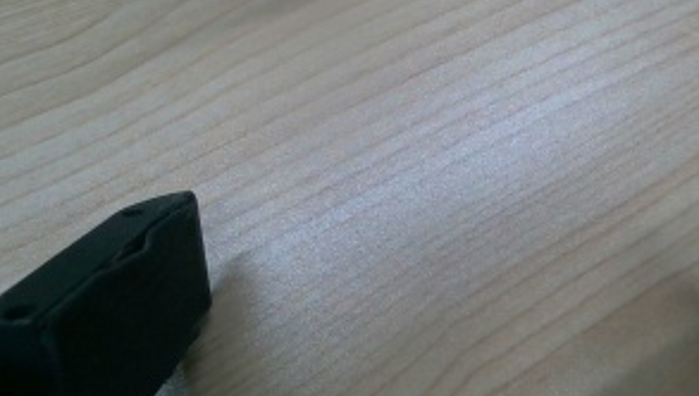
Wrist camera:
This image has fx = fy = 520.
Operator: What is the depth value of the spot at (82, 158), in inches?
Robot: about 4.6 inches
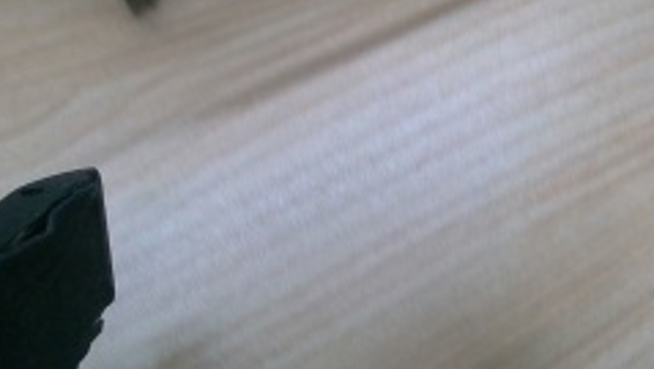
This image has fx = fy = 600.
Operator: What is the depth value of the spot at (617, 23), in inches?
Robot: about 6.3 inches
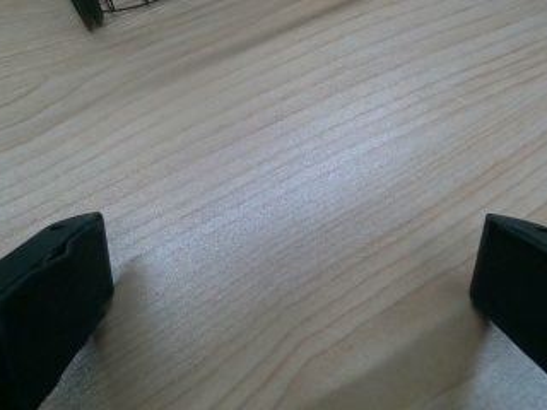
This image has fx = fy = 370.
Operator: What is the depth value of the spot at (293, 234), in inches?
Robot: about 4.1 inches
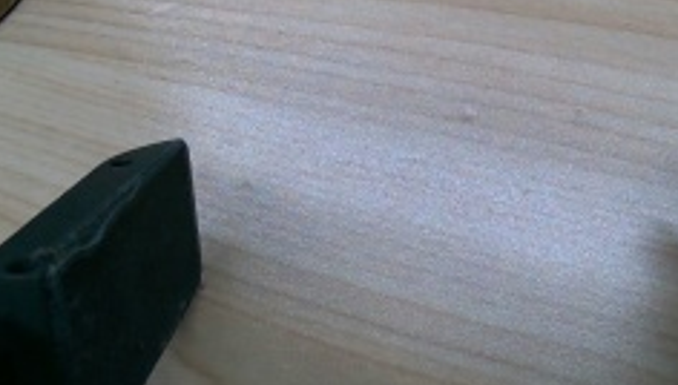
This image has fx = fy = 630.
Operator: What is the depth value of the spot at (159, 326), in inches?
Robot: about 3.2 inches
